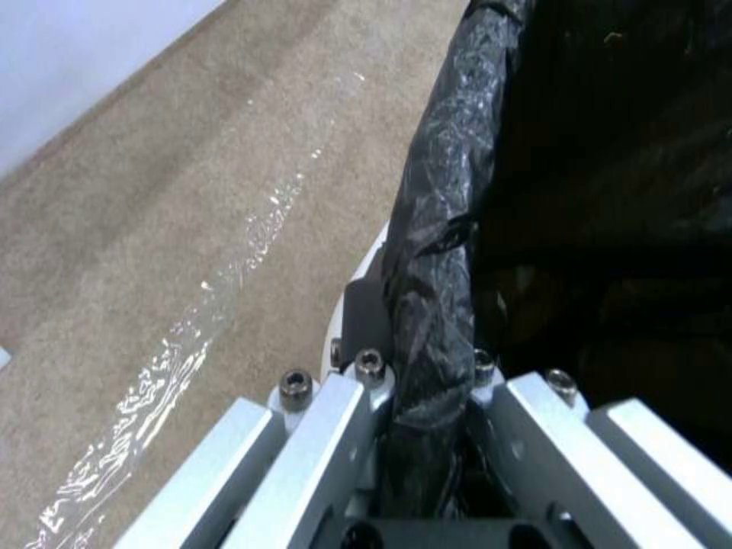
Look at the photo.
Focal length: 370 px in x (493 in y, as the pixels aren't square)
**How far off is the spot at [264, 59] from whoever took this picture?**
Its depth is about 62.8 centimetres.

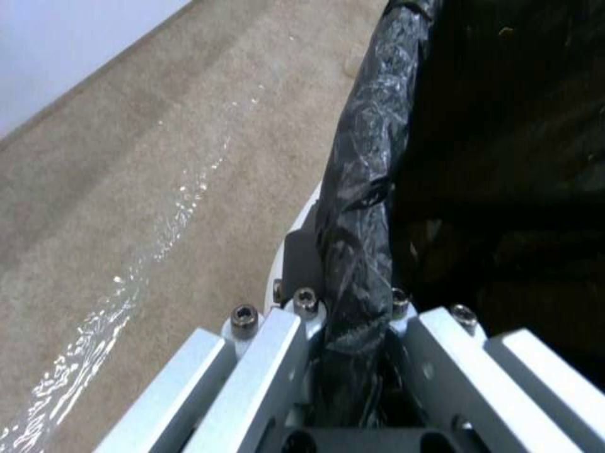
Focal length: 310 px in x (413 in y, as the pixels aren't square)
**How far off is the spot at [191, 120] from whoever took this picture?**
Its depth is about 61.0 centimetres.

